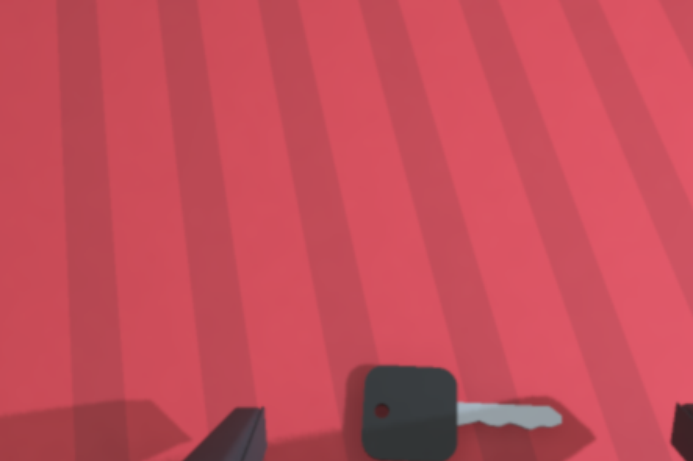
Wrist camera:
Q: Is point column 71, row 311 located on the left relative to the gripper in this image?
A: Yep.
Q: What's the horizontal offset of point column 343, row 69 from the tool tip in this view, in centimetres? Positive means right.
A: -3.4
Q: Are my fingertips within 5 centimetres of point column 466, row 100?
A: Nope.
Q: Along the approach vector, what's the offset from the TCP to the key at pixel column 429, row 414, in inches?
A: 0.5
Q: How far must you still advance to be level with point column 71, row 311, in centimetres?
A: 3.5
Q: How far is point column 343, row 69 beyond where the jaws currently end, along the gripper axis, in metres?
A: 0.089
